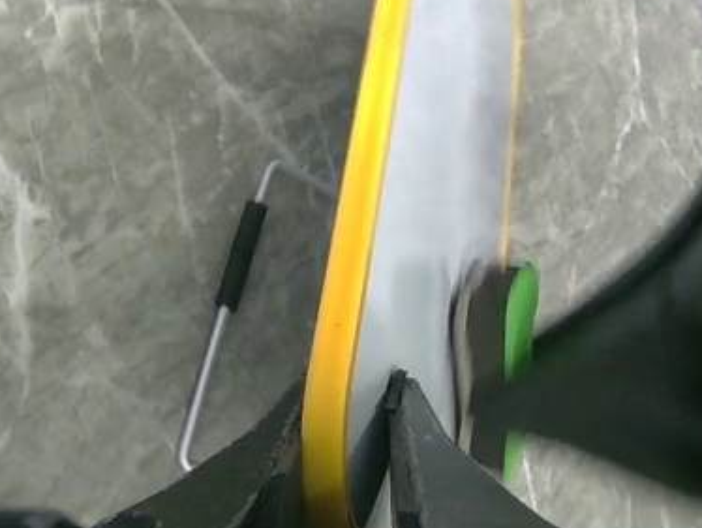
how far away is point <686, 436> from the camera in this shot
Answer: ~8 in.
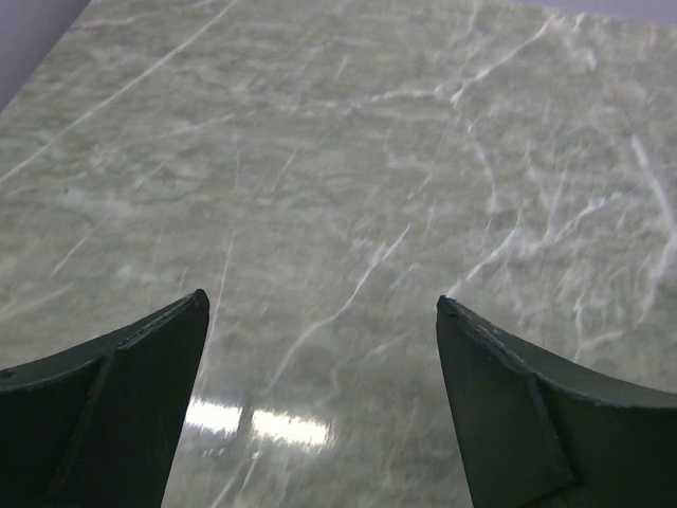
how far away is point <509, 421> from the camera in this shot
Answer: ~3 in.
